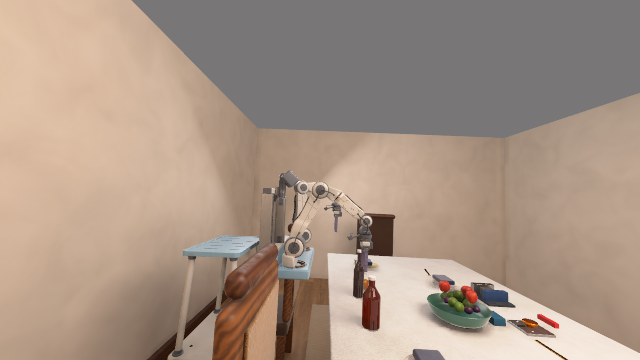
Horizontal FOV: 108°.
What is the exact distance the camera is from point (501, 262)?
4.144 metres

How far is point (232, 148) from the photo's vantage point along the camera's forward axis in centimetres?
330.1

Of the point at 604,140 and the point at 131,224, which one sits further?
the point at 604,140

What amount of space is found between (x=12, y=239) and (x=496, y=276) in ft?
18.445

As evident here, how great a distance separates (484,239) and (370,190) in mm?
2198

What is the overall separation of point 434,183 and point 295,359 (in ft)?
11.602

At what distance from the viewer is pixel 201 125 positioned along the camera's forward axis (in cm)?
247.2

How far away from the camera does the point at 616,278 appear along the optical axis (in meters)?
2.570

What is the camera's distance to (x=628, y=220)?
2.491 m

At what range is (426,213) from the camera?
4.239m

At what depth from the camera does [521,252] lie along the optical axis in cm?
381.8

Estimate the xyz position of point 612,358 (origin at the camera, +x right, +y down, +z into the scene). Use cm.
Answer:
(140.1, 85.5, 112.0)

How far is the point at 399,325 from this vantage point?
132.6 centimetres

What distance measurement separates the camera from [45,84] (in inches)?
43.50

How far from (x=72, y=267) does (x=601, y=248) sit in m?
4.850

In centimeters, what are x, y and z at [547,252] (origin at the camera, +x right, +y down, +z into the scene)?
(328.5, 104.7, 337.5)

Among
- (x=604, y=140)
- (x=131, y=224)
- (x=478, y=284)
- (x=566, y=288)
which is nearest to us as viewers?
(x=131, y=224)

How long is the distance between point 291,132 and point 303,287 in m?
2.717

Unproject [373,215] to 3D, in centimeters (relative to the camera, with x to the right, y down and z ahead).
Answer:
(81.8, 54.3, 357.2)

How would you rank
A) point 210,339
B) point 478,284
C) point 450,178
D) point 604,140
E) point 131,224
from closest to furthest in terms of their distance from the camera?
point 210,339
point 131,224
point 478,284
point 604,140
point 450,178

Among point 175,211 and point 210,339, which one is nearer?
point 210,339

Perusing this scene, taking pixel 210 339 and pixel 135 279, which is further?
pixel 135 279

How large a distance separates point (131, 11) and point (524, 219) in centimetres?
538.3
